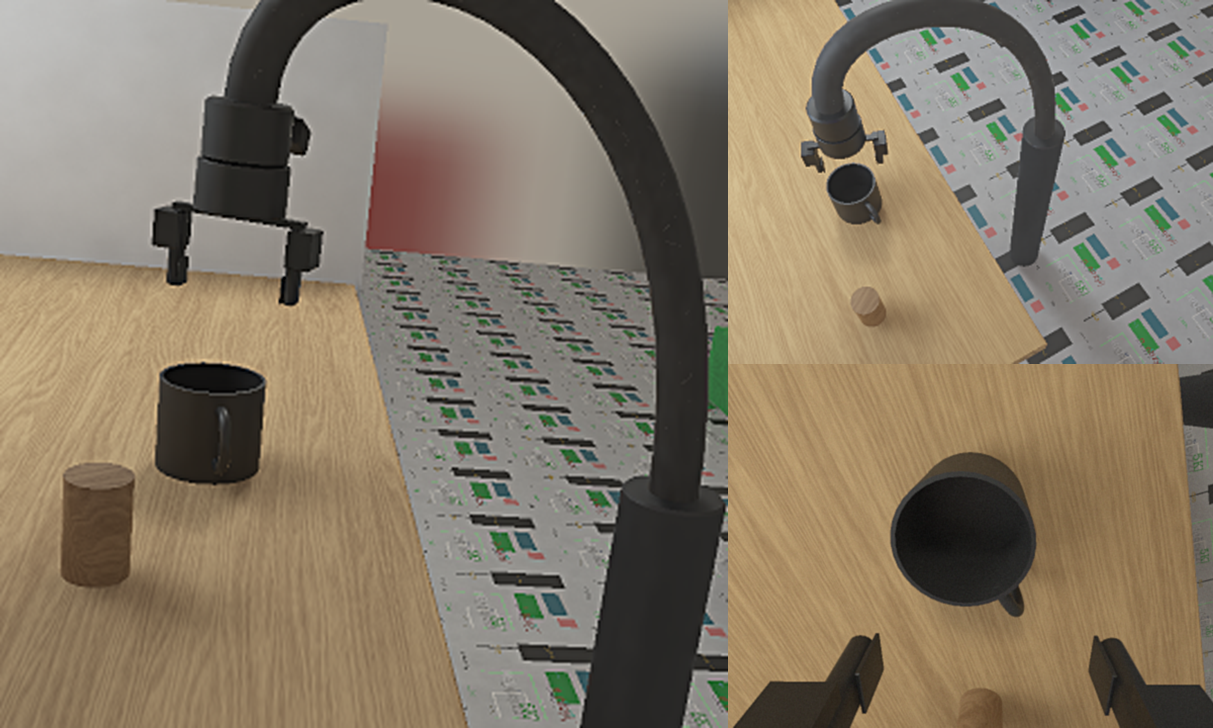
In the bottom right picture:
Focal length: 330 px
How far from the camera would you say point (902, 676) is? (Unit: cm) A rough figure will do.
36 cm

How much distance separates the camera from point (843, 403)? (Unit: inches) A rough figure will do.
10 in

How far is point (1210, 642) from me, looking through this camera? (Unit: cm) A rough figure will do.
104 cm

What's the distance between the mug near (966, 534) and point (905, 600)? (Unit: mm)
93 mm

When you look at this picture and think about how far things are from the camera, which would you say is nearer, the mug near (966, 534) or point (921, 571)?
point (921, 571)

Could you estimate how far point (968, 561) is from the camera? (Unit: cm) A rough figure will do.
28 cm

